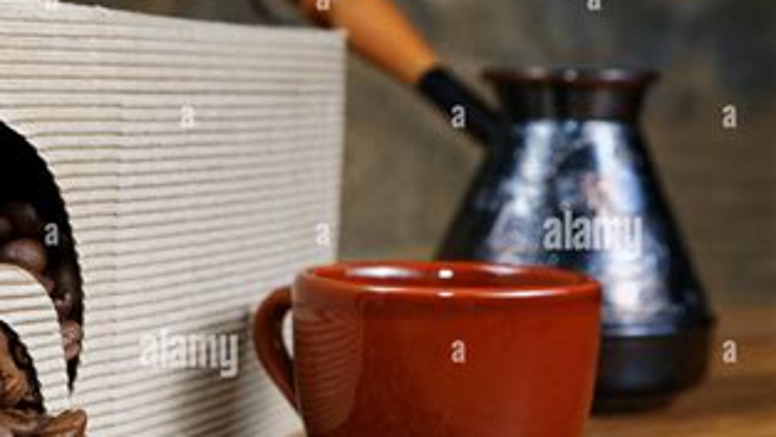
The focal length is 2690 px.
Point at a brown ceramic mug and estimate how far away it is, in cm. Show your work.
Pixel: (437, 381)
Endpoints: (259, 356), (591, 400)
Size in the image = √((591 − 259)² + (400 − 356)²) = 335 px
Real size ≈ 6.9 cm
Depth = focal length × real size / size in the image = 2690 × 6.9 / 335 = 55.4 cm
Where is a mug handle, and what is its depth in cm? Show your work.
Pixel: (276, 343)
Endpoints: (268, 296), (291, 405)
Size in the image = √((291 − 268)² + (405 − 296)²) = 111 px
Real size ≈ 2.5 cm
Depth = focal length × real size / size in the image = 2690 × 2.5 / 111 = 60.6 cm
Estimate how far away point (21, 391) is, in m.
0.53
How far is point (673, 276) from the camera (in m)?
0.66
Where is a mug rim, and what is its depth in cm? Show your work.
Pixel: (445, 276)
Endpoints: (298, 276), (598, 284)
Size in the image = √((598 − 298)² + (284 − 276)²) = 300 px
Real size ≈ 6.4 cm
Depth = focal length × real size / size in the image = 2690 × 6.4 / 300 = 57.4 cm
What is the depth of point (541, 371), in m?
0.55
